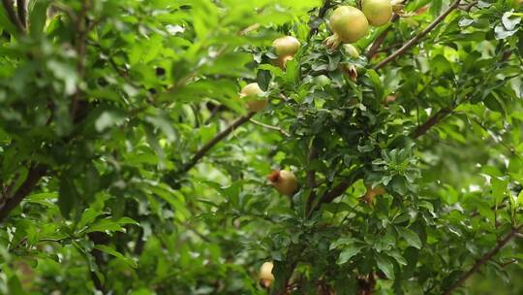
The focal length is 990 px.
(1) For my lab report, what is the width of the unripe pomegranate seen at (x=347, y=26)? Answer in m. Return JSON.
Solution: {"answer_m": 0.07}
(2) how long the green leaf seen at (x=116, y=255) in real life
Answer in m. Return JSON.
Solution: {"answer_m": 0.07}
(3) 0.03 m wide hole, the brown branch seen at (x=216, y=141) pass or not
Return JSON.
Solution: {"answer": true}
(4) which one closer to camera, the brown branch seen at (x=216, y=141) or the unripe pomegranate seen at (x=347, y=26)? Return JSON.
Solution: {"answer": "unripe pomegranate"}
